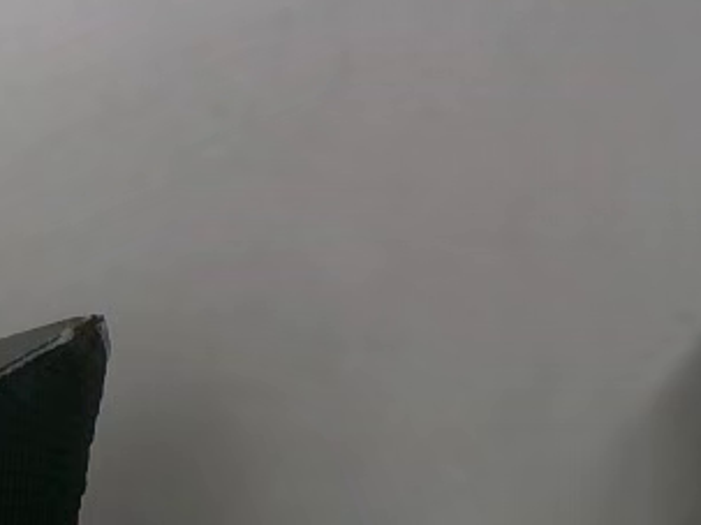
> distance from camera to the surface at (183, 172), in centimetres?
13.1
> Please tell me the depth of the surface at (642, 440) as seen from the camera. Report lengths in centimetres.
10.1
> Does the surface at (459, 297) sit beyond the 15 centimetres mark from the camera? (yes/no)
no
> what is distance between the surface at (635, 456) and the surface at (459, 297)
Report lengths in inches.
1.1
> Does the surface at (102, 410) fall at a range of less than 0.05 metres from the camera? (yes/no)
no
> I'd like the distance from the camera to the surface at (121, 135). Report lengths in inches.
5.4
